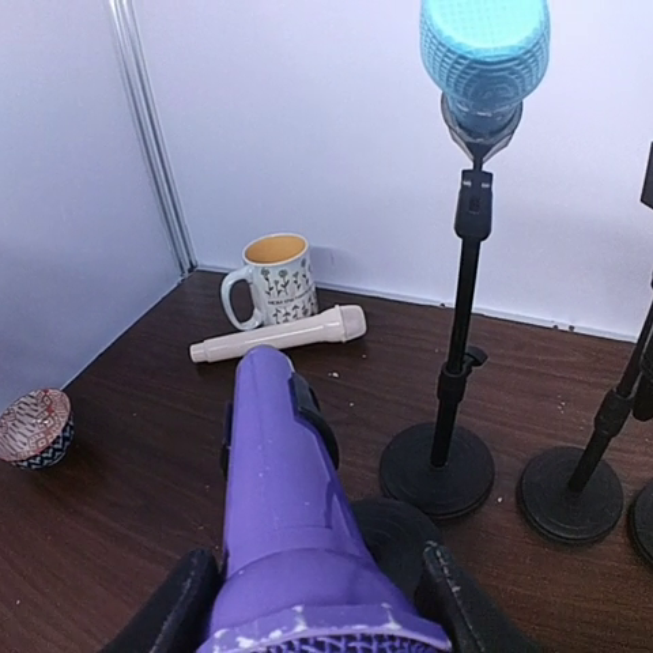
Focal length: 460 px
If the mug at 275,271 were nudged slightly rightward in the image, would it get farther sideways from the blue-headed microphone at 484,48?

no

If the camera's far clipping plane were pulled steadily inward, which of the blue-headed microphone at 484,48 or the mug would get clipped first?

the mug

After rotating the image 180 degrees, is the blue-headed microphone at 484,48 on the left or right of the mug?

left

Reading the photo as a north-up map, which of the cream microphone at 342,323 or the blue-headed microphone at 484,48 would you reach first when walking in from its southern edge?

the cream microphone

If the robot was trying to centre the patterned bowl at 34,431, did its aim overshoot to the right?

yes

